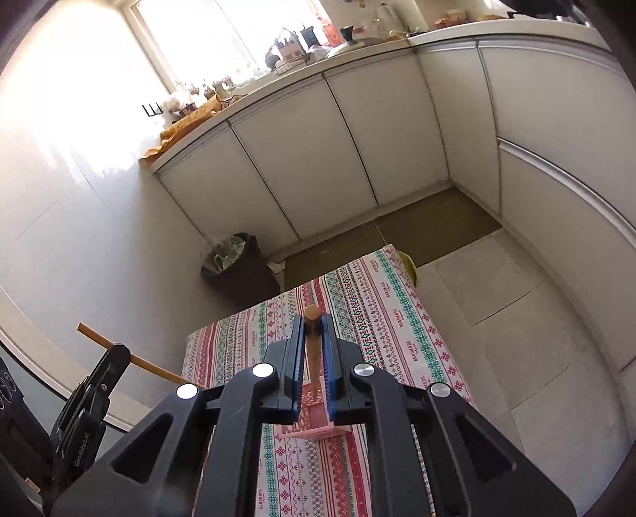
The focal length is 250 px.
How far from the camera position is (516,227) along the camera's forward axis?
63.9 cm

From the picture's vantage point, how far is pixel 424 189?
1.059 m

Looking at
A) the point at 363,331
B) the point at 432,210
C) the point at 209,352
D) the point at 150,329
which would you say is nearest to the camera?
the point at 363,331

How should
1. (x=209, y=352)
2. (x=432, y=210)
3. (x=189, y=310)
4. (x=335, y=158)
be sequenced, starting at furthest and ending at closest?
(x=432, y=210) → (x=335, y=158) → (x=189, y=310) → (x=209, y=352)

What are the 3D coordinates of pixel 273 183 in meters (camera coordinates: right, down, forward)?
(-0.165, -0.331, 0.973)

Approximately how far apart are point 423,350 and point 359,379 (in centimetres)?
34.7

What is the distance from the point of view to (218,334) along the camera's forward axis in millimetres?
589

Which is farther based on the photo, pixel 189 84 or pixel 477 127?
pixel 189 84

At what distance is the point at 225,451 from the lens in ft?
0.137

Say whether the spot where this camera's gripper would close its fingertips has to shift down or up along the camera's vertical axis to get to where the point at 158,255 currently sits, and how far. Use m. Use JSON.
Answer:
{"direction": "up", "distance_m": 0.065}

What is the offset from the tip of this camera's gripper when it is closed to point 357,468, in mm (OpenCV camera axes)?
(64, 266, 135)

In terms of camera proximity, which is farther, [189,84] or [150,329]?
[189,84]

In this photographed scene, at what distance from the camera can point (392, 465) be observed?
39 mm

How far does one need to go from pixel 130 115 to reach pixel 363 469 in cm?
143.5

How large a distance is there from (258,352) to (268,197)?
27.55 inches

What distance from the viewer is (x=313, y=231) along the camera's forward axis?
45.33 inches

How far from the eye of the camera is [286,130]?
83.6cm

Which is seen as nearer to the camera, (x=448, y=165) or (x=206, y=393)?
(x=206, y=393)

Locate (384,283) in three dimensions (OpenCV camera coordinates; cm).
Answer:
(14.4, 4.1, 48.3)

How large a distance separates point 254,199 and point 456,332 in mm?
916

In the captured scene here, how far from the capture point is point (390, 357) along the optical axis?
0.376 m

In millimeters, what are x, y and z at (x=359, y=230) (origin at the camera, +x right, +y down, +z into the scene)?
(222, -157, 1154)

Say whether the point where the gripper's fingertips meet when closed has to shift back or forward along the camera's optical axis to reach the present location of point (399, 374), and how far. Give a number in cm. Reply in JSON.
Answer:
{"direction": "forward", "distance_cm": 21.8}

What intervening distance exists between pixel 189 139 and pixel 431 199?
1.128 meters

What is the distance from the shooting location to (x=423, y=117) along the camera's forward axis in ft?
2.702

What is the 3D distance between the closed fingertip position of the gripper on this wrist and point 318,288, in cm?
42.5

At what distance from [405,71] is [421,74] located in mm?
77
